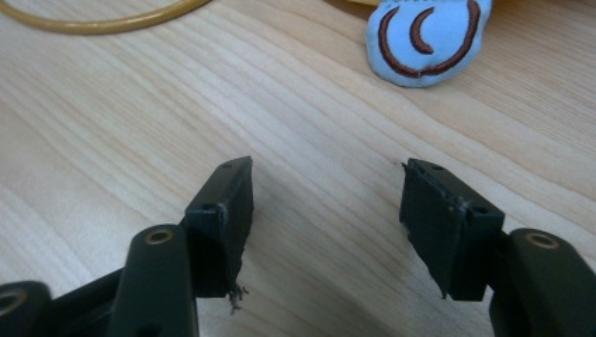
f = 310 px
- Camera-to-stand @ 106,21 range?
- Around 5.6in
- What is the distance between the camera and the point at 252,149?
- Around 4.7in
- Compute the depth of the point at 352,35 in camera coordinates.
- Around 5.7in
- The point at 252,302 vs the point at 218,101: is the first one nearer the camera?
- Yes
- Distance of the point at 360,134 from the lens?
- Around 4.8in
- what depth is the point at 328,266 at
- Around 4.0in
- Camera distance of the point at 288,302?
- Around 3.9in
